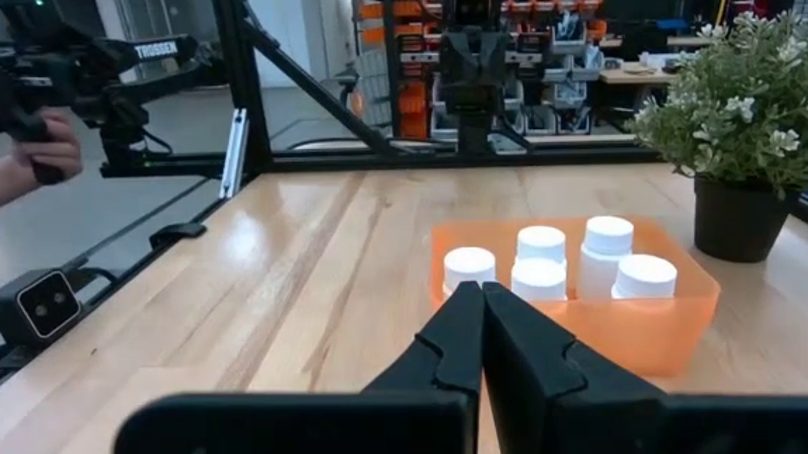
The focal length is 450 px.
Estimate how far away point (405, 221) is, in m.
0.556
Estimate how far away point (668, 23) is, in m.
3.921
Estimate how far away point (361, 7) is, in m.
2.685
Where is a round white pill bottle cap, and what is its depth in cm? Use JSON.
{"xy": [610, 231], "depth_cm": 33.3}
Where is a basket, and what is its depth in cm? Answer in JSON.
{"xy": [645, 332], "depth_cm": 27.7}
